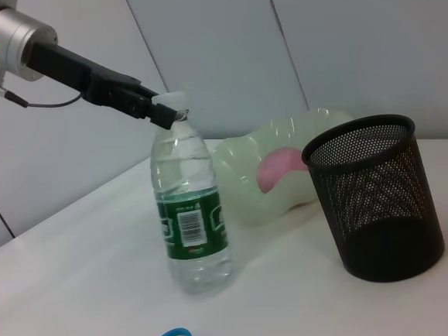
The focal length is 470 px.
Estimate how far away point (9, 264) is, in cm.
72.9
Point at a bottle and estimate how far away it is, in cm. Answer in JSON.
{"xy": [191, 216], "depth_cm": 42.2}
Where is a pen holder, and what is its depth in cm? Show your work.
Location: (378, 207)
Endpoints: (352, 121), (393, 281)
Size in pixels = sqrt((393 - 352)**2 + (281 - 121)**2) = 165 px
True size ~ 13.0 cm
Depth = focal length * true size / size in pixels = 470 * 13.0 / 165 = 37.0 cm
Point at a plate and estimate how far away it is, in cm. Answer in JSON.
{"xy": [239, 177], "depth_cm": 63.3}
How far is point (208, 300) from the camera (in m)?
0.428
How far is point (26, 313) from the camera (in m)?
0.551
